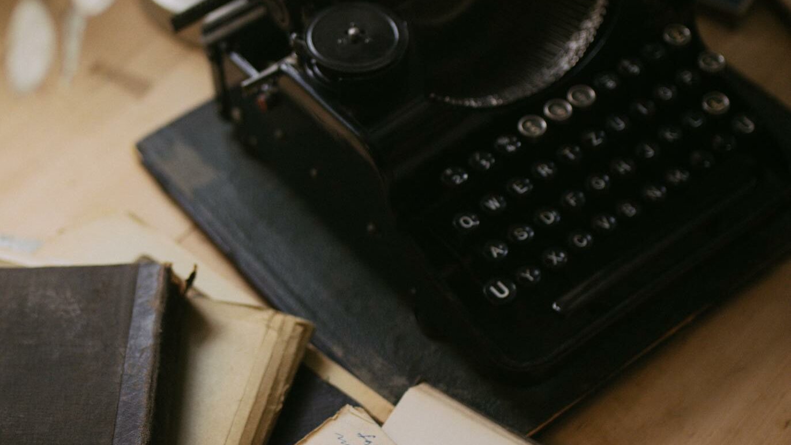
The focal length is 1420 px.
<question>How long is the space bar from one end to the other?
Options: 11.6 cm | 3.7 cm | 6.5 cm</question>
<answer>11.6 cm</answer>
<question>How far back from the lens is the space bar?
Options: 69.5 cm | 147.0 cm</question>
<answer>69.5 cm</answer>
